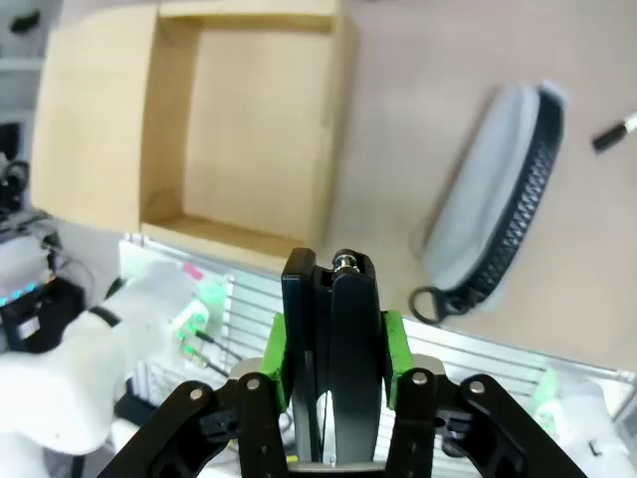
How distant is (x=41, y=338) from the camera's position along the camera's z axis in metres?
1.50

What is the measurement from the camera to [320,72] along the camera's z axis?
0.35m

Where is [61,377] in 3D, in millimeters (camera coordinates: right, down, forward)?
(-298, 152, 325)

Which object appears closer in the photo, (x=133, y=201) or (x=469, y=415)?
(x=469, y=415)

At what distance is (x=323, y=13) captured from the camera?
0.819ft

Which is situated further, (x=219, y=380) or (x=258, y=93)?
(x=219, y=380)

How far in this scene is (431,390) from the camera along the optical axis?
10.0cm

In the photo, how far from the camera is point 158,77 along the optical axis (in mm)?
318

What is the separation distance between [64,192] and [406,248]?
40.5 centimetres

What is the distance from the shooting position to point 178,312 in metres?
0.57

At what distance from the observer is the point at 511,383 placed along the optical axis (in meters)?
0.55

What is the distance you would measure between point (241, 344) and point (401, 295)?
366 mm

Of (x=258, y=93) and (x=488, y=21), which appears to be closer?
(x=488, y=21)

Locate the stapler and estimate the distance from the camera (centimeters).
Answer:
(334, 328), 12.8 centimeters

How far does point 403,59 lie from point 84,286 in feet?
7.10

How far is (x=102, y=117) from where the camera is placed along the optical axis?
0.32m

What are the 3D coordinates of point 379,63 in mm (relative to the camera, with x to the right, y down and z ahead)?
(61, -184, 328)

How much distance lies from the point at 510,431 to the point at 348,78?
330 mm
